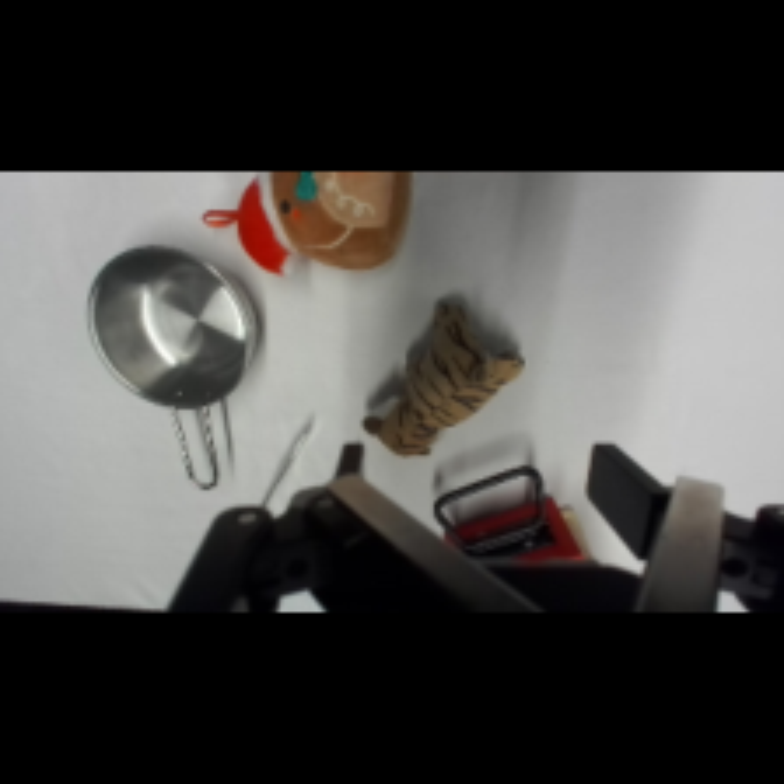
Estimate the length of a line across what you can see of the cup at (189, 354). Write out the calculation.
True size ≈ 12.7 cm
Edge pixels: (138, 393), (250, 308)
Size in pixels = √((250 - 138)² + (393 - 308)²) = 141 px
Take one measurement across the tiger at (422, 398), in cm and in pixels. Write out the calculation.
True size ≈ 11.9 cm
Edge pixels: (383, 440), (476, 341)
Size in pixels = √((476 - 383)² + (440 - 341)²) = 136 px
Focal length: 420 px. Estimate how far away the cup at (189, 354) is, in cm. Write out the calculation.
Depth = focal length · true size / size in pixels = 420 · 12.7 / 141 = 37.8 cm
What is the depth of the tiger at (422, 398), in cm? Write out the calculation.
Depth = focal length · true size / size in pixels = 420 · 11.9 / 136 = 36.8 cm
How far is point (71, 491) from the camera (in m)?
0.46
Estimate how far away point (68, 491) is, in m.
0.46
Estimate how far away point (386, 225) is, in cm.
31.9
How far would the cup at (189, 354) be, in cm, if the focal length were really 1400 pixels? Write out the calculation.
Depth = focal length · true size / size in pixels = 1400 · 12.7 / 141 = 126.1 cm
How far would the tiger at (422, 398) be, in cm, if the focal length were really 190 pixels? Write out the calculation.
Depth = focal length · true size / size in pixels = 190 · 11.9 / 136 = 16.6 cm
